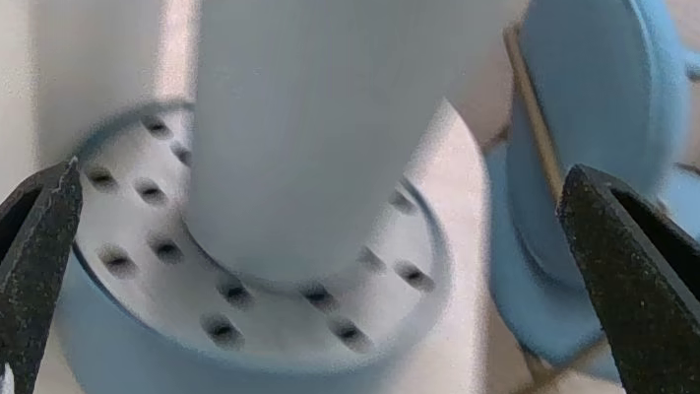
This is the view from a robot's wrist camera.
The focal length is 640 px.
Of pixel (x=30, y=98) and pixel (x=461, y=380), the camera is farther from pixel (x=461, y=380).
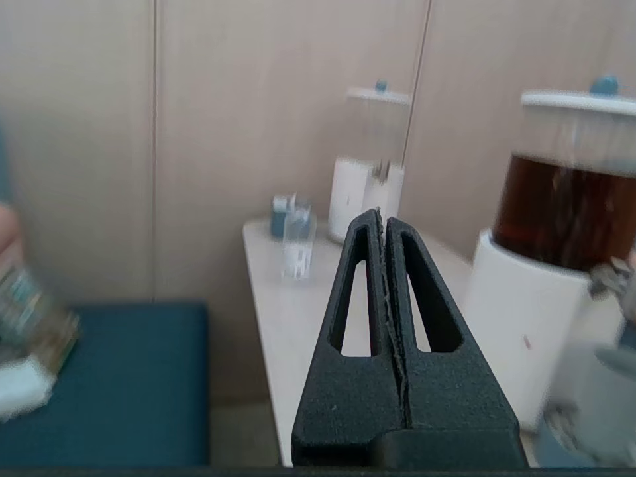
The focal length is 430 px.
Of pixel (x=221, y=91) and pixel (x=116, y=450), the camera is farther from pixel (x=221, y=91).
